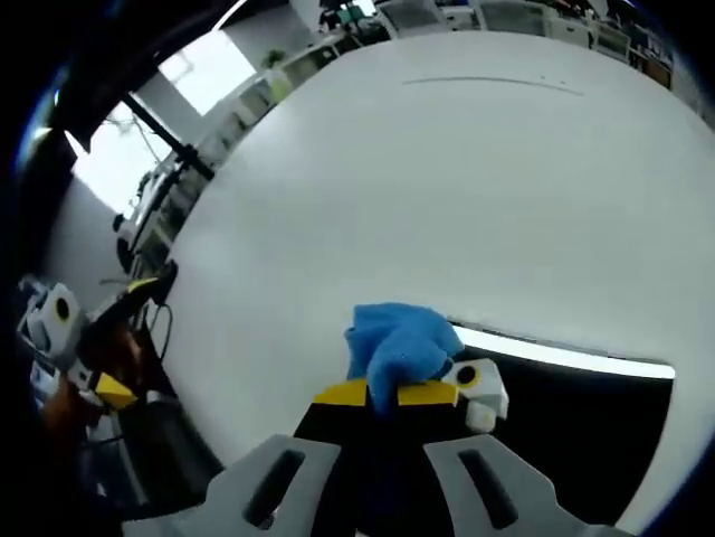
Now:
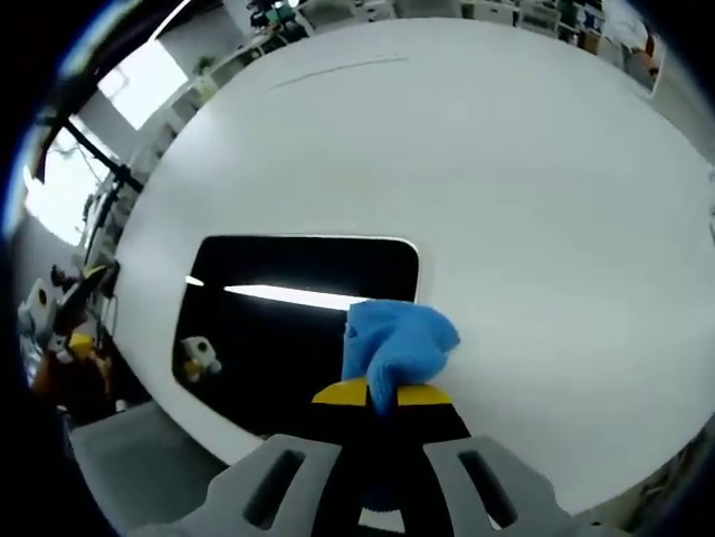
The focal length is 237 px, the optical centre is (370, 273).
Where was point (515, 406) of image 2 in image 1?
out of view
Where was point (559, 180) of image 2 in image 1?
out of view
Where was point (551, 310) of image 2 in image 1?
out of view
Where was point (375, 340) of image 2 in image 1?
on the gripper
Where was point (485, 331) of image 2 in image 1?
out of view
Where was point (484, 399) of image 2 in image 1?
out of view
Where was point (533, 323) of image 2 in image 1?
out of view
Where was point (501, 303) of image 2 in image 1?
out of view
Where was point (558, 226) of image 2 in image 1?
out of view
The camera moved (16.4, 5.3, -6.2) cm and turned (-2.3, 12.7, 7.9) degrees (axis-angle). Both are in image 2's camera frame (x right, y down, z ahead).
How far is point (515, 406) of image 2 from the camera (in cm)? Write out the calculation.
Same point in image 1: out of view, so can't triangulate
Estimated depth ≈ 10.6 cm
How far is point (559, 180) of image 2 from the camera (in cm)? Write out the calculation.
Same point in image 1: out of view, so can't triangulate
Estimated depth ≈ 14.5 cm
